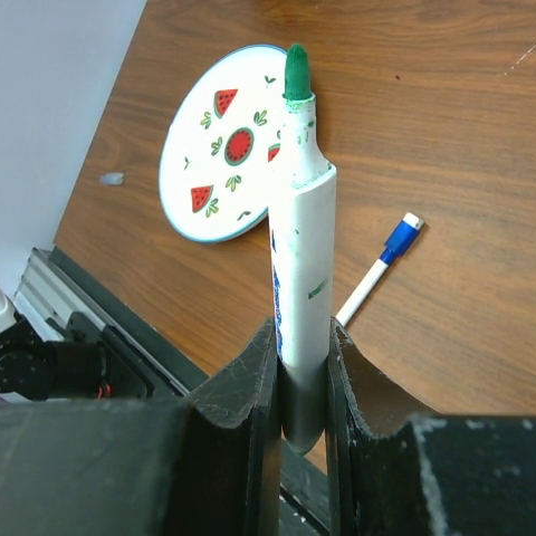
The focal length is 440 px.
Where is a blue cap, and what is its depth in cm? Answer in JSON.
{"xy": [404, 235], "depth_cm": 31.5}
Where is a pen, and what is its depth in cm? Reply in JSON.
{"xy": [303, 198], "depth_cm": 7.7}
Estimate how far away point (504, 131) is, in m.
0.30
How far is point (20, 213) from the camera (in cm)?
65.5
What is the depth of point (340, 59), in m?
0.40
